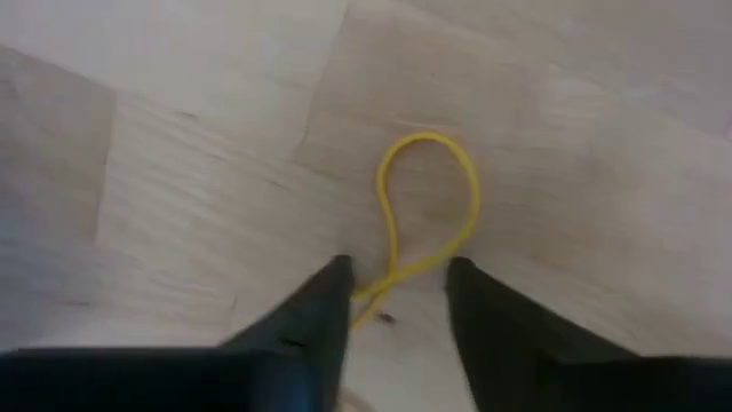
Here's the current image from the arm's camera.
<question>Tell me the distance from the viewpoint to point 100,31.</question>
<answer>8.8 cm.</answer>
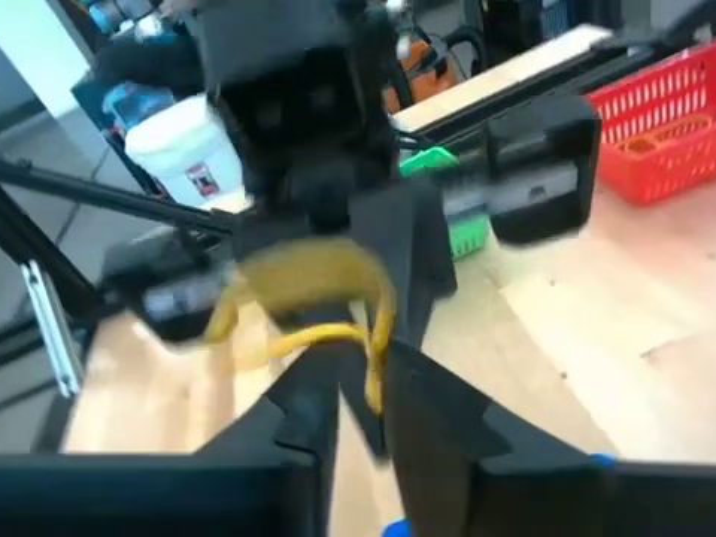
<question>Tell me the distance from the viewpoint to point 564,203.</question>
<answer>18.5 cm.</answer>
